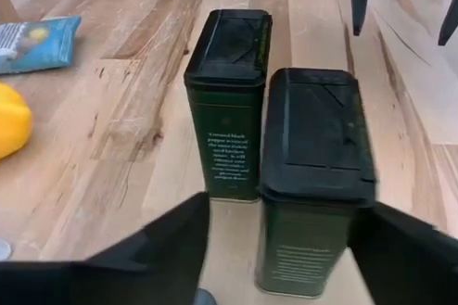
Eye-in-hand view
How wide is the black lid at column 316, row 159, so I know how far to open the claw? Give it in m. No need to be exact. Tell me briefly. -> In reality, the black lid at column 316, row 159 is 0.03 metres wide.
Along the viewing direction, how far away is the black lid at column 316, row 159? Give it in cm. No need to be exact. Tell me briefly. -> Looking through the camera, the black lid at column 316, row 159 is about 8 centimetres away.
